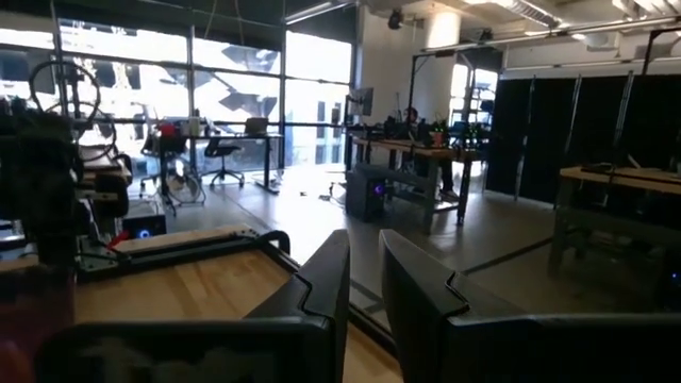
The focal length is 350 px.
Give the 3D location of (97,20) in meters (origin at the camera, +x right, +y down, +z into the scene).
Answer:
(-2.764, -1.931, 3.918)

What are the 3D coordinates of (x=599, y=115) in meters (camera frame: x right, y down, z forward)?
(3.023, -0.864, 3.986)

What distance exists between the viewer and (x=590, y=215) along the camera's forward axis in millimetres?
2578

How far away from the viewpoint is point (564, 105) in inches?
168.35

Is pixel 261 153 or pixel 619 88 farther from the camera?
pixel 261 153

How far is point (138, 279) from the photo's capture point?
62.8cm

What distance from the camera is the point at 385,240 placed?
98 millimetres

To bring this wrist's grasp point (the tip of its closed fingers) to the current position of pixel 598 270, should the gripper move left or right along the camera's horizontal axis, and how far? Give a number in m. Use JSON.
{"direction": "right", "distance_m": 2.116}

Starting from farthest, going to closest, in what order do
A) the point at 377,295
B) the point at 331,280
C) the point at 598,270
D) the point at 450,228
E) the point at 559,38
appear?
1. the point at 559,38
2. the point at 450,228
3. the point at 598,270
4. the point at 377,295
5. the point at 331,280

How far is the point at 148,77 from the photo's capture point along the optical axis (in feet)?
14.003

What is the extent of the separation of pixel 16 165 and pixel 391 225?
10.971ft

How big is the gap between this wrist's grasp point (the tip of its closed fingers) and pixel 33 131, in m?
0.499

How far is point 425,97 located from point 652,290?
127.77 inches

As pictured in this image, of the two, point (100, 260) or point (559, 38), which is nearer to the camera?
point (100, 260)

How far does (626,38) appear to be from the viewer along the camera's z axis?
4327 mm

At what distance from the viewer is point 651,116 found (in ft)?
11.461

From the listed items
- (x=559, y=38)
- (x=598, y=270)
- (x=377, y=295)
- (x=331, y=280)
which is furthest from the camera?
(x=559, y=38)

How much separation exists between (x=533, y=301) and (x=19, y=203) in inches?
103.12

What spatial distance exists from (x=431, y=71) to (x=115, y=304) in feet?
15.973

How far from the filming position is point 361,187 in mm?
3712

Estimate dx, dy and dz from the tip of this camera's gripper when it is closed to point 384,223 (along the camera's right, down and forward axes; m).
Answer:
(0.463, 0.338, 3.533)

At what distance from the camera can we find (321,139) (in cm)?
548.7

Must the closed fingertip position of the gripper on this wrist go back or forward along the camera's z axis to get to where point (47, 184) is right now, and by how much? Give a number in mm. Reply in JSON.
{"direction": "forward", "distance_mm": 325}

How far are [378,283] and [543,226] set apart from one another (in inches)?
97.96

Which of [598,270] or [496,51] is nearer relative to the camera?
[598,270]

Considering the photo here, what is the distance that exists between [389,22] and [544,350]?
19.677 ft

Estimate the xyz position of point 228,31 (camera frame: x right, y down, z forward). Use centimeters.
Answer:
(-149.2, -212.7, 463.0)
